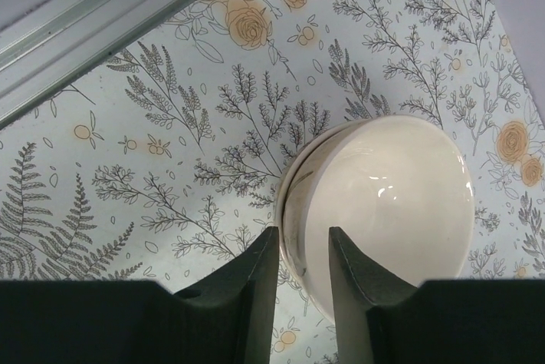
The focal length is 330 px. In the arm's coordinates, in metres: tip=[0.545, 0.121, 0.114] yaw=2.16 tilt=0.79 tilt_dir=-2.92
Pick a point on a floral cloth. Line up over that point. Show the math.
Floral cloth: pixel (133, 173)
Going straight down, the gripper lands at: (299, 224)
Offset right in the image: about -0.083 m
Offset up in the image: about 0.018 m
Image right, in the arm's axes = (cos(yaw), sin(yaw)) = (cos(2.16), sin(2.16)) = (-0.556, 0.831)
Image up, in the arm's axes = (-sin(yaw), cos(yaw)) = (-0.831, -0.556)
Move = offset right * image right + offset up * image up = -0.083 * (-0.556, 0.831) + 0.018 * (-0.831, -0.556) = (0.031, -0.079) m
Goal = tip + move = (0.545, 0.121) + (0.031, -0.079) = (0.576, 0.042) m
Length of the move = sqrt(0.031^2 + (-0.079)^2) = 0.085 m
Lined up to begin with (within 0.02 m)? 0.085 >= 0.02, so no
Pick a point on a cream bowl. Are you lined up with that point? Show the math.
Cream bowl: pixel (377, 180)
Going straight down, the gripper lands at: (299, 224)
Offset right in the image: about 0.064 m
Offset up in the image: about 0.014 m
Image right, in the arm's axes = (cos(yaw), sin(yaw)) = (cos(2.16), sin(2.16)) = (-0.556, 0.831)
Image up, in the arm's axes = (-sin(yaw), cos(yaw)) = (-0.831, -0.556)
Move = offset right * image right + offset up * image up = 0.064 * (-0.556, 0.831) + 0.014 * (-0.831, -0.556) = (-0.047, 0.045) m
Goal = tip + move = (0.545, 0.121) + (-0.047, 0.045) = (0.498, 0.166) m
Length of the move = sqrt((-0.047)^2 + 0.045^2) = 0.065 m
Lined up (within 0.02 m)? 0.065 >= 0.02, so no
